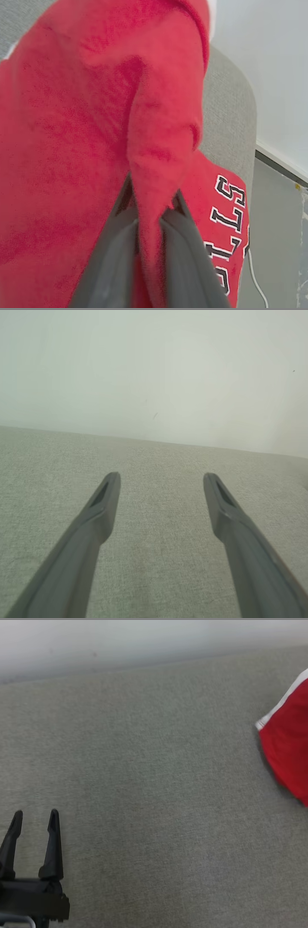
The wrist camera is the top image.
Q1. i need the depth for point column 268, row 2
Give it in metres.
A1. Somewhere near 0.443 metres.

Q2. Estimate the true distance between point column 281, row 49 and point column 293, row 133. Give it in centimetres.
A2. Roughly 26.1 centimetres in a straight line.

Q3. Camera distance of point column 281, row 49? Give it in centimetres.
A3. Approximately 50.5 centimetres.

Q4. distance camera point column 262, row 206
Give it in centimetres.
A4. The camera is 83.3 centimetres from point column 262, row 206.

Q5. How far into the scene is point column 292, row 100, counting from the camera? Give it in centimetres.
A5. About 59.5 centimetres from the camera.

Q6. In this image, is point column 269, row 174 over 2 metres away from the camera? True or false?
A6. false

